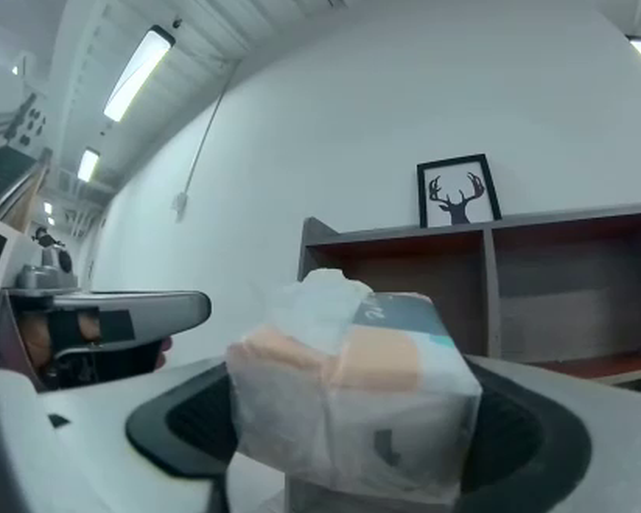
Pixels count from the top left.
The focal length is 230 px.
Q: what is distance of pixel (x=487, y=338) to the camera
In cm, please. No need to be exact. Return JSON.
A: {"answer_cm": 27}
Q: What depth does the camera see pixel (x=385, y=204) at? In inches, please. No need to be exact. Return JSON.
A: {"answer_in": 20}
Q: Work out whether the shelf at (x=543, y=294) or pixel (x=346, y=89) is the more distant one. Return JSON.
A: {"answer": "pixel (x=346, y=89)"}
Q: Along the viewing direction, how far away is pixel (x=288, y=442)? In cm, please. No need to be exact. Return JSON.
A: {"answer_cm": 7}
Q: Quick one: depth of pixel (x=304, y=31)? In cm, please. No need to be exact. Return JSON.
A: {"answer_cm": 106}
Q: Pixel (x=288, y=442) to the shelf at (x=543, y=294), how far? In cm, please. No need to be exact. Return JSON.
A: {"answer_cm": 45}
